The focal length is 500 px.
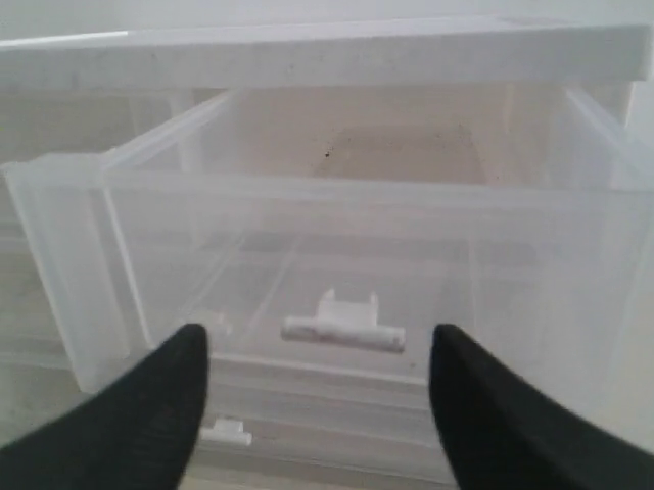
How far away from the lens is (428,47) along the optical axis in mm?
180

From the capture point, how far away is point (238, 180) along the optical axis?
235 mm

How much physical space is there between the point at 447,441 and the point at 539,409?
3.2 cm

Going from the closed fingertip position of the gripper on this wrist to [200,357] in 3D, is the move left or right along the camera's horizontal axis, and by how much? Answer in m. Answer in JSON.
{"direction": "left", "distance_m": 0.027}

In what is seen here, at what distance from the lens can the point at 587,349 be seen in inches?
9.35

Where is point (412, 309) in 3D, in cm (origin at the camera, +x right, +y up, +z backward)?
(4.3, -4.3, -25.1)

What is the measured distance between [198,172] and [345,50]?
0.091 metres

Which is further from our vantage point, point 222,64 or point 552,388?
point 552,388

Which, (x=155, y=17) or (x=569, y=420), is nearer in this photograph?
(x=569, y=420)

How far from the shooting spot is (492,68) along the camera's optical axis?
7.00 inches

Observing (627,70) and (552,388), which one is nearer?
(627,70)

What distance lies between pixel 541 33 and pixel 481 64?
2.1cm

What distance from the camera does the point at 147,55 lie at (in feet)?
0.667

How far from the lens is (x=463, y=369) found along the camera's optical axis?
0.098 m

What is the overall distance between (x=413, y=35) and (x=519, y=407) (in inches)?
5.42

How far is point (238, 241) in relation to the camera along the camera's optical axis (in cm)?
24.7

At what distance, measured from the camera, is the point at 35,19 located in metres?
0.496

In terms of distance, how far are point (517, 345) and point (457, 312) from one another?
3.2 cm

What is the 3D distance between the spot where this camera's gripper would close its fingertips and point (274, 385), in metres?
0.170

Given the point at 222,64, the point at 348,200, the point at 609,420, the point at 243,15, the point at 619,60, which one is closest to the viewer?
the point at 619,60

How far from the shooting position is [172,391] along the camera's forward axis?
0.094m

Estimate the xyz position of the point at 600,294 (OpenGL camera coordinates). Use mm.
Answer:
(122, -31, -226)

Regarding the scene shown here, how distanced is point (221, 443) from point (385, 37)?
0.776 ft

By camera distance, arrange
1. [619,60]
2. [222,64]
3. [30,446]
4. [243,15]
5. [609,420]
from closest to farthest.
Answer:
1. [30,446]
2. [619,60]
3. [222,64]
4. [609,420]
5. [243,15]

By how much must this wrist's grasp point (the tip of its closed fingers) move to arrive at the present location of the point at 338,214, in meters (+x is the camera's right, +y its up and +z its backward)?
(0.007, 0.036, -0.115)

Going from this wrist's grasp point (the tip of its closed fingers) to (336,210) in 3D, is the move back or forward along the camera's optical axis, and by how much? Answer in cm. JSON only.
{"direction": "forward", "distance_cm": 11.4}

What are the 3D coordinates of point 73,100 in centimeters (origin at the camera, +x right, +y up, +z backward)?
(-11.4, 5.6, -23.0)
